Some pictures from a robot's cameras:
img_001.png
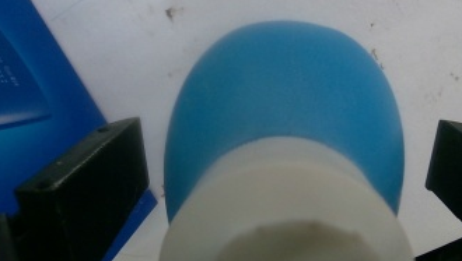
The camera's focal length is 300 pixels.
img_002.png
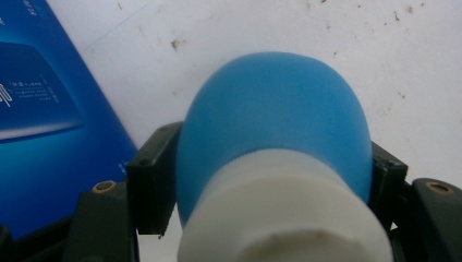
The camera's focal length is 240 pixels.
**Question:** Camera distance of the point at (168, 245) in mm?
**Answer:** About 258 mm.

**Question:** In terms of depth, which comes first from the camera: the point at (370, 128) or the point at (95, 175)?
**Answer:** The point at (95, 175).

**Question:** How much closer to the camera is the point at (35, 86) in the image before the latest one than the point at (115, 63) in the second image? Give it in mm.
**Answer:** 29 mm.

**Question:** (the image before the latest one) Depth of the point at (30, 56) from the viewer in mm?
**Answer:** About 194 mm.

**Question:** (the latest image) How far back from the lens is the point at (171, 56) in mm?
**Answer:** About 211 mm.

